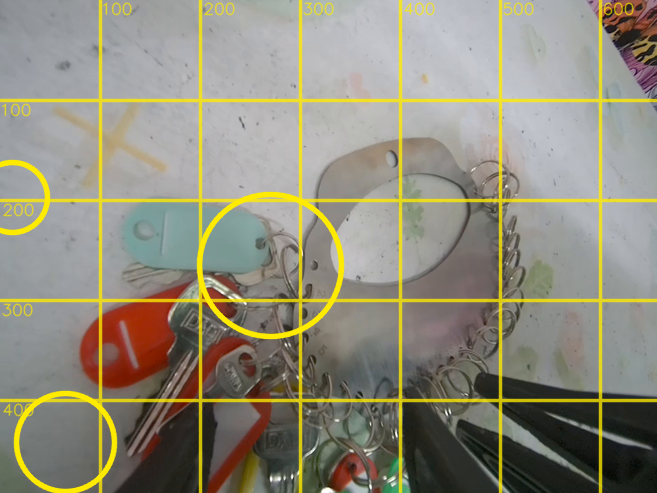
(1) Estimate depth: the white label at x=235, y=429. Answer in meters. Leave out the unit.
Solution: 0.099
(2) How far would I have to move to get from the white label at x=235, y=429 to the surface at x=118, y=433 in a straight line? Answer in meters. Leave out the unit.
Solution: 0.035
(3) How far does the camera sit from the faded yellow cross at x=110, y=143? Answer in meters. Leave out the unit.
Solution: 0.093
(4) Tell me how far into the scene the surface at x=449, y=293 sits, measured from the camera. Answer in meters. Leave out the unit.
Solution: 0.179
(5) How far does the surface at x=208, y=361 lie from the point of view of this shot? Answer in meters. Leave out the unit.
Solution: 0.097
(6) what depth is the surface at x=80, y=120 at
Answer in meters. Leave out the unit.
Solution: 0.089
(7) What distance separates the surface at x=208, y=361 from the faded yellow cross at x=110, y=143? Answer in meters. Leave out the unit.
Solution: 0.074
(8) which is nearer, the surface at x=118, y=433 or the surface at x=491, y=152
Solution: surface at x=118, y=433
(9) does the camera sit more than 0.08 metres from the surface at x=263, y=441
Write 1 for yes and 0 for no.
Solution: 1
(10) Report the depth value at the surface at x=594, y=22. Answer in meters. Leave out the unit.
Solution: 0.415
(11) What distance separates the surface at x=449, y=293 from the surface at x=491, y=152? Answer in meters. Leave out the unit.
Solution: 0.113
